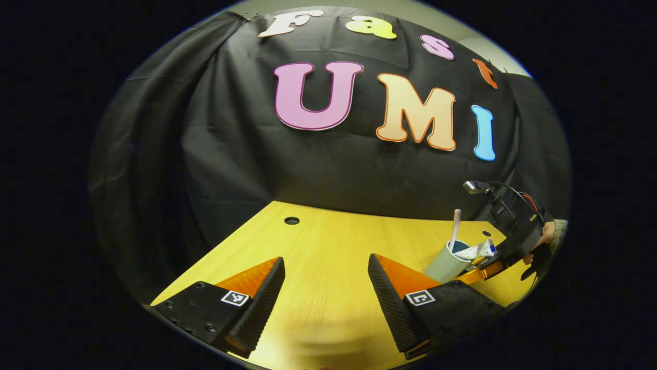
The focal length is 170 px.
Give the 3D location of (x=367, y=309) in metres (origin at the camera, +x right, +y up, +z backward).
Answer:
(0.084, -0.300, -0.258)

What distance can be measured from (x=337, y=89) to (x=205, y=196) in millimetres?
761

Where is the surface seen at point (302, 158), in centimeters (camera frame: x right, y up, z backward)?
(-10.1, 12.9, -60.8)

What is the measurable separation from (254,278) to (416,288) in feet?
0.376

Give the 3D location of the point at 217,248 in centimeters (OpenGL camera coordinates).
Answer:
(-31.5, -19.4, -35.7)

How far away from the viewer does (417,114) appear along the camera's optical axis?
0.504 metres

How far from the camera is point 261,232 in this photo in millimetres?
493

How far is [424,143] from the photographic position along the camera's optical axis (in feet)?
1.807

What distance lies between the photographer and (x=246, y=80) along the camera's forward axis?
0.449m

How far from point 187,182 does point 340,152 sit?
0.741 m

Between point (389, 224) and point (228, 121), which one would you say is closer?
point (228, 121)

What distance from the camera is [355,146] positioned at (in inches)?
22.73

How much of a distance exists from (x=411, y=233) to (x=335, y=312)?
0.484 meters

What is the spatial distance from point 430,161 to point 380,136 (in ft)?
0.831

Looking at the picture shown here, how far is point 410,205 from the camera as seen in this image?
0.677m

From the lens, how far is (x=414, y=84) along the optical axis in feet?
1.489

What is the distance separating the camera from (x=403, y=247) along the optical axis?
1.644 feet

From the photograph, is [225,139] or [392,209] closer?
[225,139]

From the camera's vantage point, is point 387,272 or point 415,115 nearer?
point 387,272

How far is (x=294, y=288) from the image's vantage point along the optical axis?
0.998 ft

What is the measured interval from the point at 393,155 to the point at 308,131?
337 millimetres
